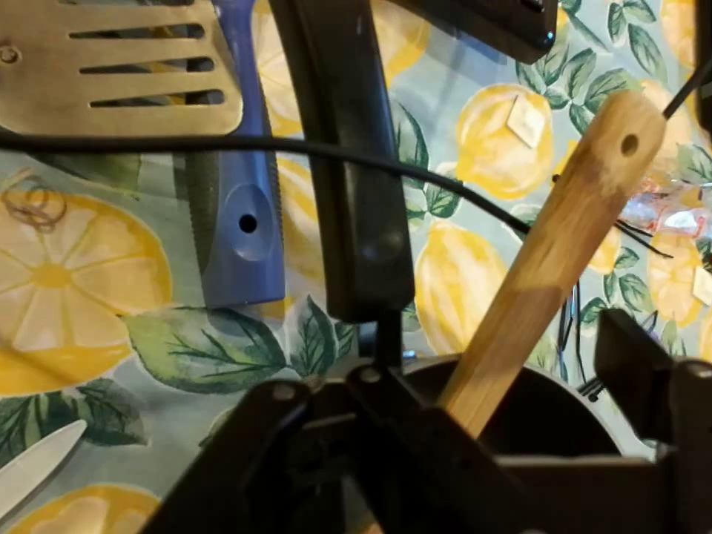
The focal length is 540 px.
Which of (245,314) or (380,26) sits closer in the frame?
(245,314)

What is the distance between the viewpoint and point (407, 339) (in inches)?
10.68

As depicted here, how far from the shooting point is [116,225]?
0.216m

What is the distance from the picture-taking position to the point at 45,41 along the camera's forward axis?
20.2 centimetres

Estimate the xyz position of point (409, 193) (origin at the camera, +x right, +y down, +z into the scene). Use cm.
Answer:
(2.8, -3.8, 28.2)

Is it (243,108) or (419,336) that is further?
(419,336)

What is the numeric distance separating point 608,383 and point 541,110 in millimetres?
234

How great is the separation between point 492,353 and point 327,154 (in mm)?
80

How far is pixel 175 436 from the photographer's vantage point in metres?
0.216

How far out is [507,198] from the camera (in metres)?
0.316

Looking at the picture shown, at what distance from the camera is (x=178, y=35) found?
211 millimetres

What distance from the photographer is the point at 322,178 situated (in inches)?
6.01

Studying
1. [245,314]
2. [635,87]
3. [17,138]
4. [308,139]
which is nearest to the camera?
[308,139]

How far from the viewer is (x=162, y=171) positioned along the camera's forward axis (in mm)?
227

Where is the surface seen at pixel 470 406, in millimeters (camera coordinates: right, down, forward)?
(37, 46, 174)

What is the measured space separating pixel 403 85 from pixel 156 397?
192mm

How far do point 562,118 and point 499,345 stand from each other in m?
0.235
